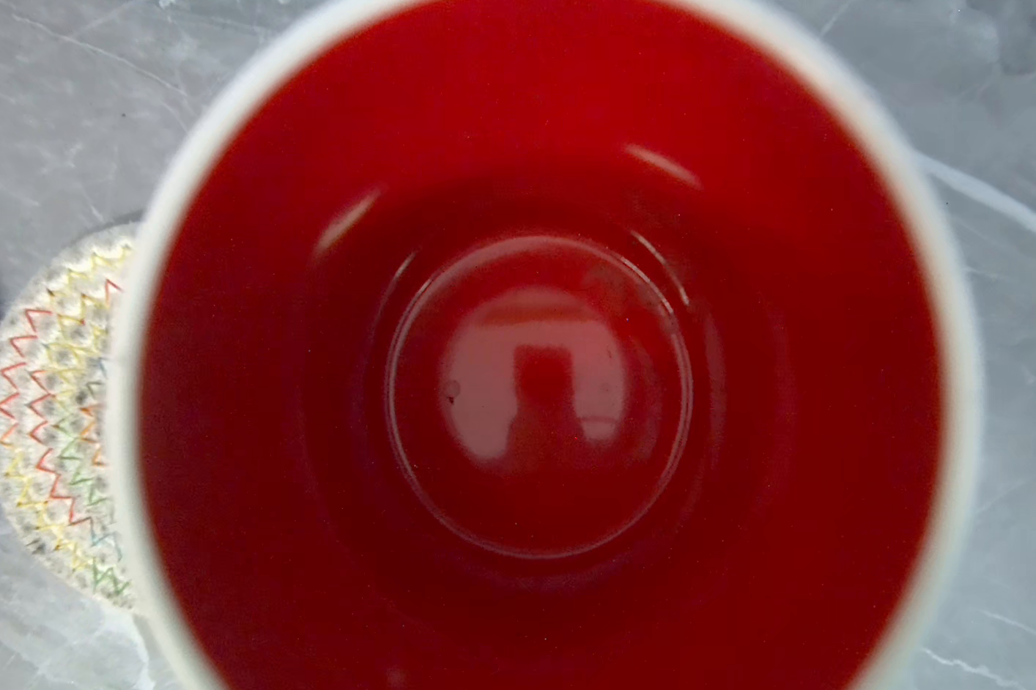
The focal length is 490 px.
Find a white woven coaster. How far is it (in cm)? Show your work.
Pixel: (43, 373)
Opposite edges: (55, 258), (55, 572)
Size in the image = 572 − 258 = 314 px
Actual size ≈ 8.5 cm
Depth = focal length × actual size / size in the image = 490 × 8.5 / 314 = 13.3 cm
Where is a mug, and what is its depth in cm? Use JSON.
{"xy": [541, 422], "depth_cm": 13.0}
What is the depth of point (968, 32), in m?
0.133
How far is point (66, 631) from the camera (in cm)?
15.1
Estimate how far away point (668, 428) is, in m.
0.126
